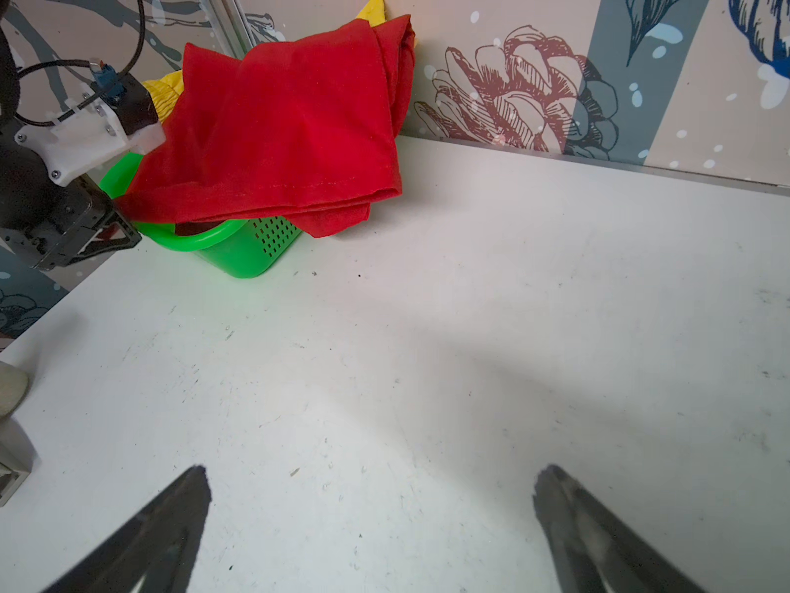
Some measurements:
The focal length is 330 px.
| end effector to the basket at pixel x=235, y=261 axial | 28.0 centimeters |
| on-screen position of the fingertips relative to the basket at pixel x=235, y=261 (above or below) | below |
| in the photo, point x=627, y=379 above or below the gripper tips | above |
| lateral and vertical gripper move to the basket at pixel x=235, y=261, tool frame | left 14.8 centimeters, down 4.9 centimeters |
